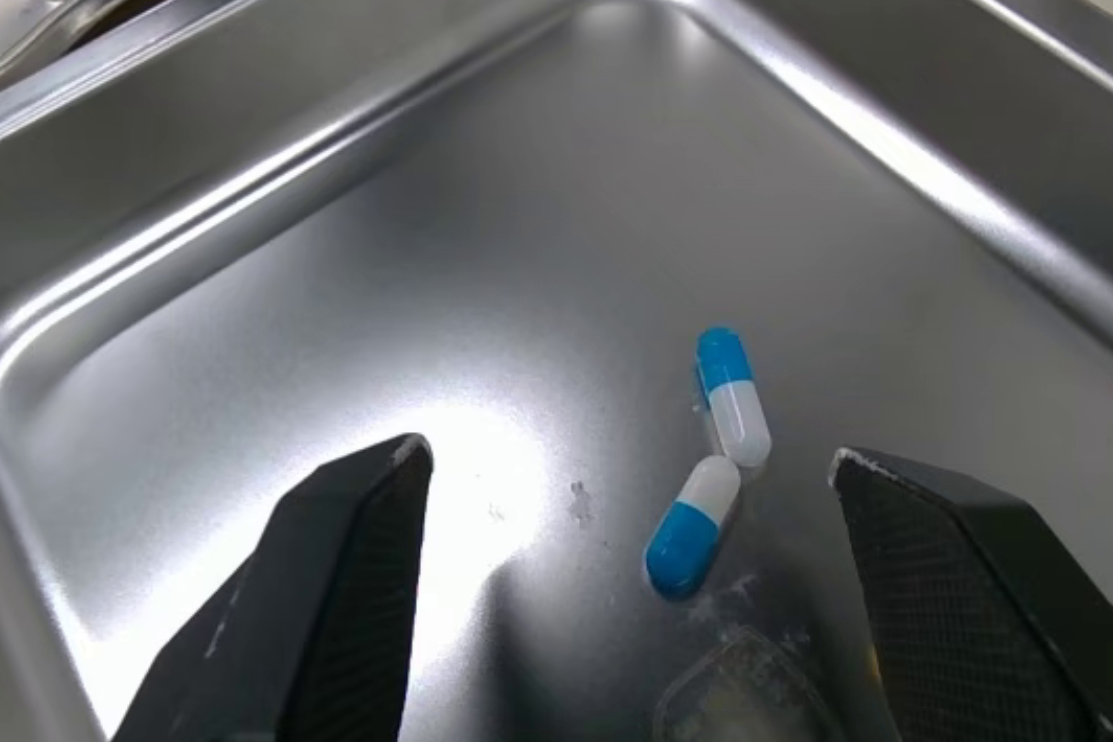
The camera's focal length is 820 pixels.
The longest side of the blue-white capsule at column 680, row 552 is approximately 23 mm.
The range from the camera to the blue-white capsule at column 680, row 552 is 117 mm.
